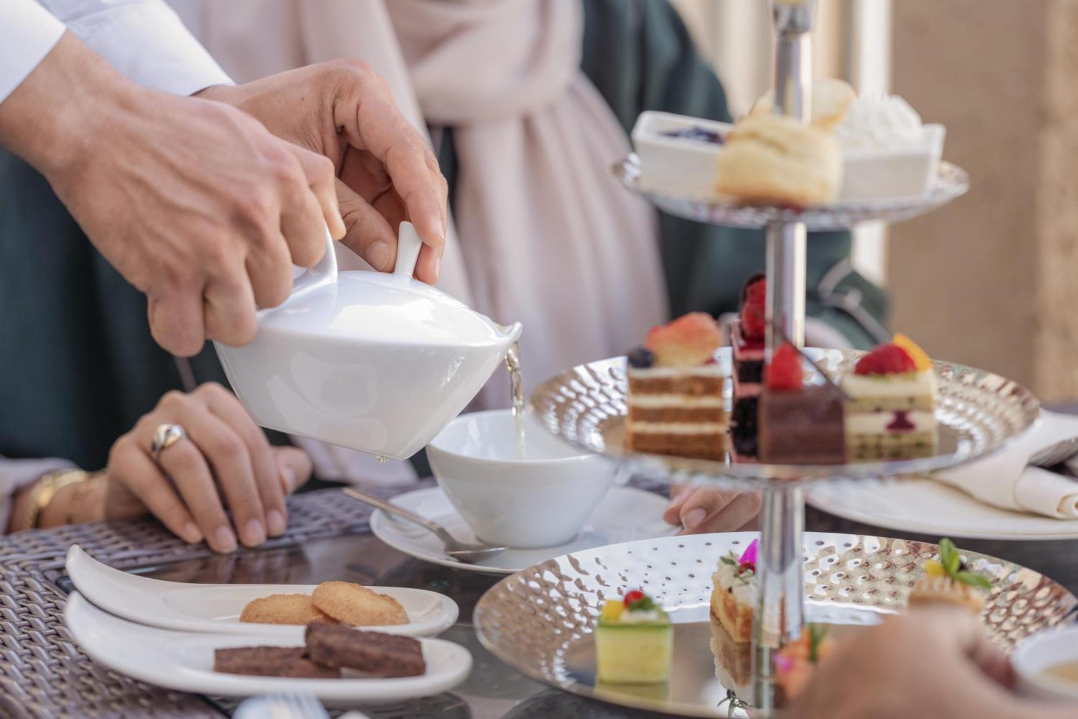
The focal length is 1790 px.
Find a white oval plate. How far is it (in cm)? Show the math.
Position in the image: (199, 672)
Edges: (73, 637), (455, 685)
Size in the image = sqrt((455 - 73)**2 + (685 - 637)**2) = 385 px
Physical size ~ 18.5 cm
Distance from the camera = focal length * physical size / size in the image = 1790 * 18.5 / 385 = 86.0 cm
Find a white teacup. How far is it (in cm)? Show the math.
Position in the image: (515, 480)
Edges: (427, 448), (593, 506)
Size in the image = sqrt((593 - 427)**2 + (506 - 448)**2) = 176 px
Physical size ~ 10.3 cm
Distance from the camera = focal length * physical size / size in the image = 1790 * 10.3 / 176 = 104.8 cm
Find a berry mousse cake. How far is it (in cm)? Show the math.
Position in the image: (747, 369)
Edges: (740, 460), (753, 274)
Size in the image = sqrt((753 - 740)**2 + (460 - 274)**2) = 186 px
Physical size ~ 8.8 cm
Distance from the camera = focal length * physical size / size in the image = 1790 * 8.8 / 186 = 84.7 cm
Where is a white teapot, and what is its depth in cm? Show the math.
Position in the image: (365, 356)
Edges: (225, 371), (518, 335)
Size in the image = sqrt((518 - 225)**2 + (371 - 335)**2) = 295 px
Physical size ~ 15.0 cm
Distance from the camera = focal length * physical size / size in the image = 1790 * 15.0 / 295 = 91.0 cm
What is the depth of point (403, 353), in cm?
88.9
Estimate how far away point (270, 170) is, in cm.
87.8
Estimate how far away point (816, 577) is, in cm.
96.8
